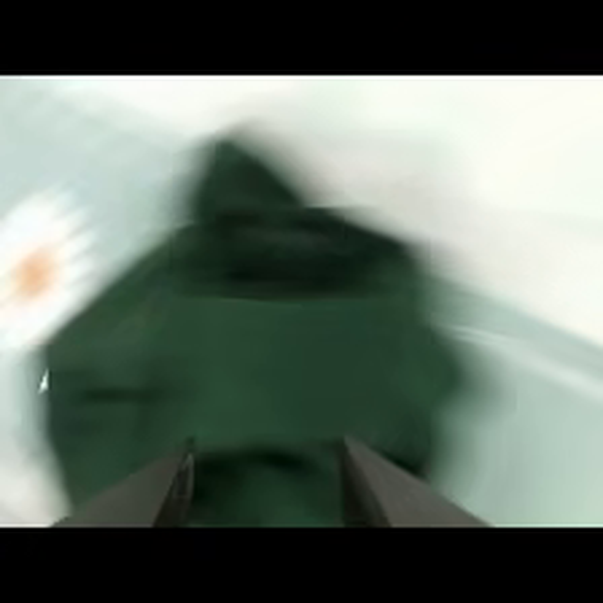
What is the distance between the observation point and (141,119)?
430mm

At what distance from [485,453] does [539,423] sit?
3.1cm

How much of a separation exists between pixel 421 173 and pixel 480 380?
11.3 cm

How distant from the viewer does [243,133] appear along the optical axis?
383 millimetres

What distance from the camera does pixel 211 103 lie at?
15.55 inches

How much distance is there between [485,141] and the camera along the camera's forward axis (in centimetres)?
30.5

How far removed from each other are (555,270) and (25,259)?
1.326ft

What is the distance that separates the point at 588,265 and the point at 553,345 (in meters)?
0.041

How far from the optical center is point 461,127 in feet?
1.018

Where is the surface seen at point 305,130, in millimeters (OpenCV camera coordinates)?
(25, -119, 360)

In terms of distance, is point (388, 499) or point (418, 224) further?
point (418, 224)

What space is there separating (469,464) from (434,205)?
0.448ft

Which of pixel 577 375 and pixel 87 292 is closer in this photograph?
pixel 577 375

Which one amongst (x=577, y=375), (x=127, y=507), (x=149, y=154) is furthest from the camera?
(x=149, y=154)

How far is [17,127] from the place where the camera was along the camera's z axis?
51.8cm

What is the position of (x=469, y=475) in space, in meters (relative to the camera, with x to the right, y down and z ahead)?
(0.109, 0.074, 0.324)

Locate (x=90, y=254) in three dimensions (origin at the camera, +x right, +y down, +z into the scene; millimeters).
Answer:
(-131, -62, 472)

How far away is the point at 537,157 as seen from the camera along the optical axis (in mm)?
294

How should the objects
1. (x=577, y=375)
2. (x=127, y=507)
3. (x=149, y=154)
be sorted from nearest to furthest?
(x=127, y=507)
(x=577, y=375)
(x=149, y=154)

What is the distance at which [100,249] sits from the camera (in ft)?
1.528

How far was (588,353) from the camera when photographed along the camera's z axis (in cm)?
29.4

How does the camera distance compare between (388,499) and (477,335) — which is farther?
(477,335)

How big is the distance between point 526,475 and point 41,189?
1.349 feet
